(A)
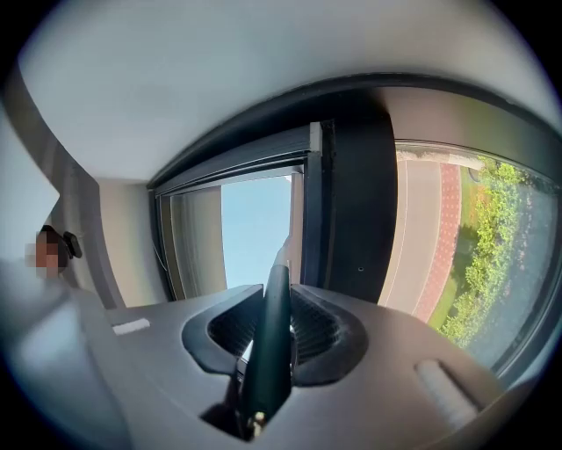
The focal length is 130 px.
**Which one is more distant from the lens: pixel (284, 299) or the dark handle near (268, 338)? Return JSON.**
{"result": "pixel (284, 299)"}

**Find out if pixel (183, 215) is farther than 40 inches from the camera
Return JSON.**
{"result": false}

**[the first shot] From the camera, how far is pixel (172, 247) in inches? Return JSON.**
{"result_in": 23.3}

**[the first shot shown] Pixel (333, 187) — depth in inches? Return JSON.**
{"result_in": 5.2}

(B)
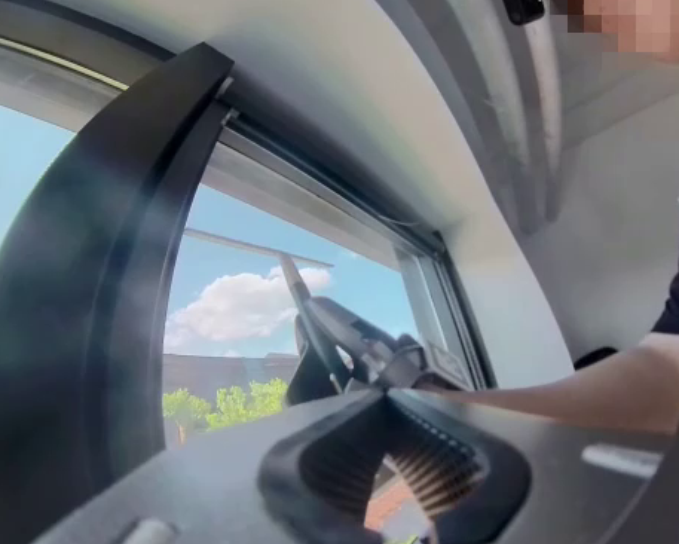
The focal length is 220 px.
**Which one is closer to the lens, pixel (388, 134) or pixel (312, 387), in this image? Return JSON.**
{"result": "pixel (312, 387)"}

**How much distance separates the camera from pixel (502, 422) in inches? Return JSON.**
{"result_in": 2.2}

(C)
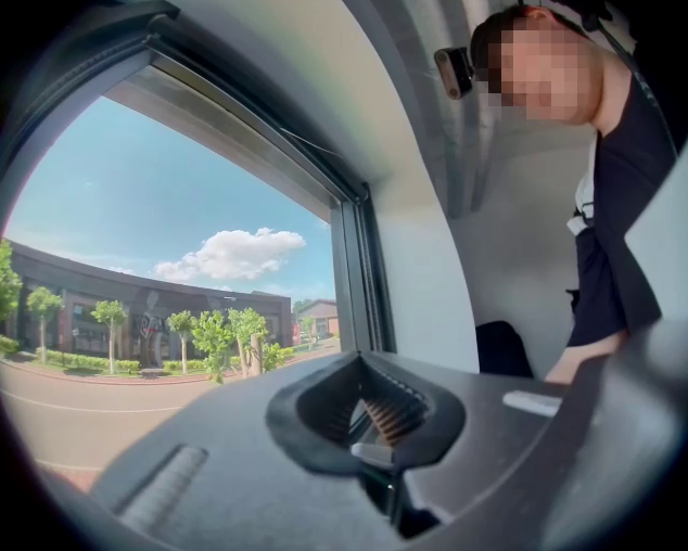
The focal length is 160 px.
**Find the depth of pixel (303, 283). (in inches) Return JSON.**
{"result_in": 19.0}

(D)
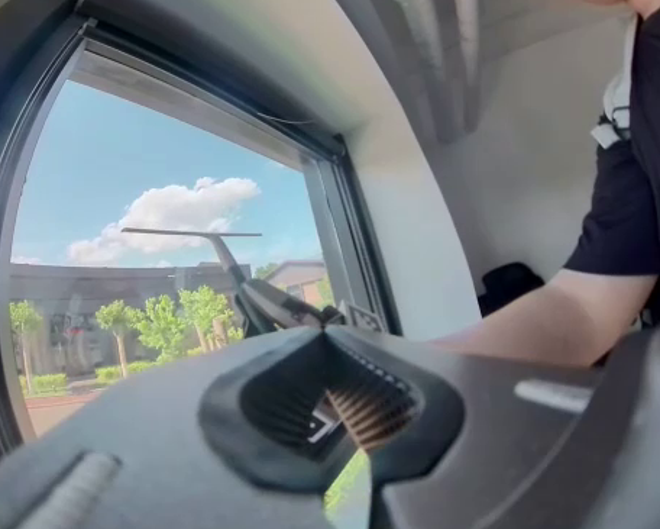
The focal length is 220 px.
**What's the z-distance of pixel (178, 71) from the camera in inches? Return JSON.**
{"result_in": 9.0}

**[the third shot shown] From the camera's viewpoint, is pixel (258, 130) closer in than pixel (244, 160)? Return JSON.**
{"result": true}

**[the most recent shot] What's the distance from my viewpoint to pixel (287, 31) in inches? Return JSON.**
{"result_in": 11.6}

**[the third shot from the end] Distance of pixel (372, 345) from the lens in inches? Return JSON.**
{"result_in": 7.7}

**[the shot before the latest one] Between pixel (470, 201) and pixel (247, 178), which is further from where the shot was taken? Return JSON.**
{"result": "pixel (470, 201)"}

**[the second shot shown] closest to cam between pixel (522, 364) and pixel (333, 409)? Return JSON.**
{"result": "pixel (333, 409)"}

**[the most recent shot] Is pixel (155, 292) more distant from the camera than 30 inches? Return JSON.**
{"result": false}

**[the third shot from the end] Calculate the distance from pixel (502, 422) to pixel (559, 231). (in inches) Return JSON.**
{"result_in": 71.9}

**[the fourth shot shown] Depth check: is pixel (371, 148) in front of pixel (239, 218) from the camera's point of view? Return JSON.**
{"result": false}

